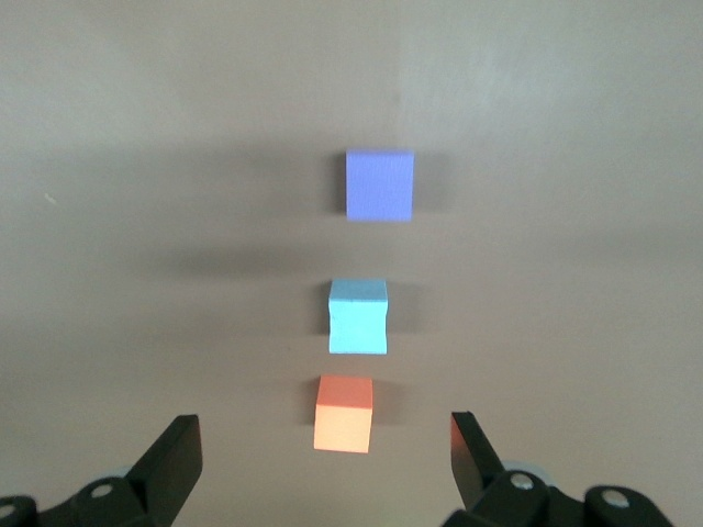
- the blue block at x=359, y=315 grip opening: 6 centimetres
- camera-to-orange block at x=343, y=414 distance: 46 centimetres
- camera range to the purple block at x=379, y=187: 38 centimetres
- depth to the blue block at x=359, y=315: 42 centimetres
